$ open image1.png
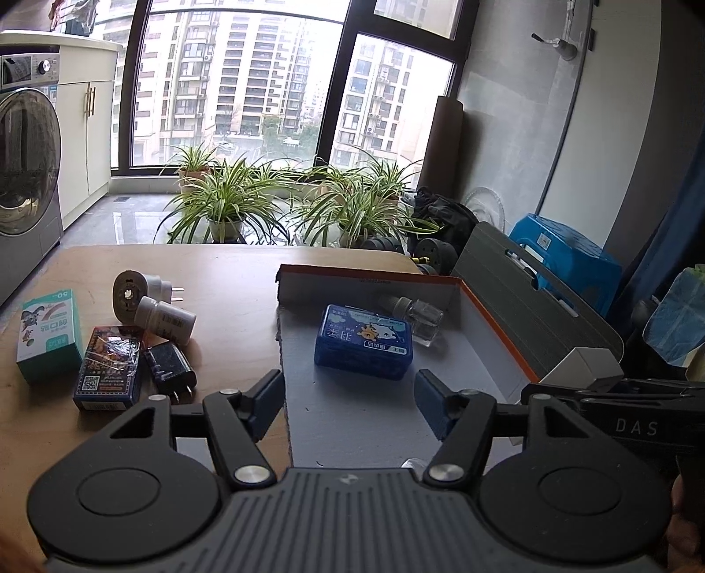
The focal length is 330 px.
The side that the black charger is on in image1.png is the left.
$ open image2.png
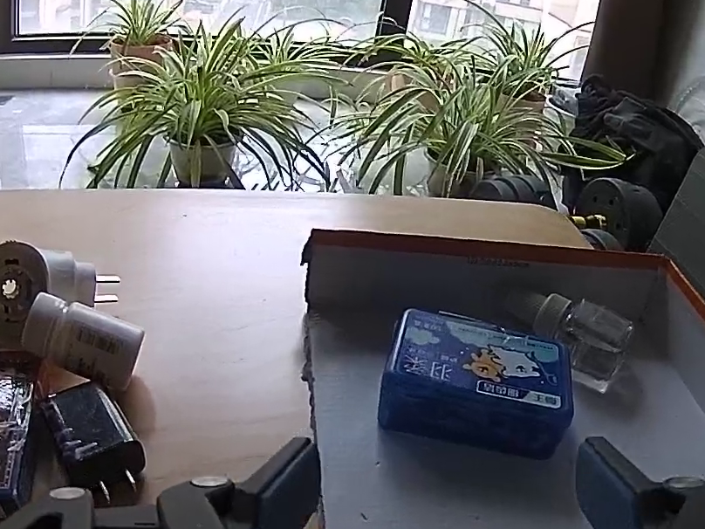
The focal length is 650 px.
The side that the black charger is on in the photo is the left.
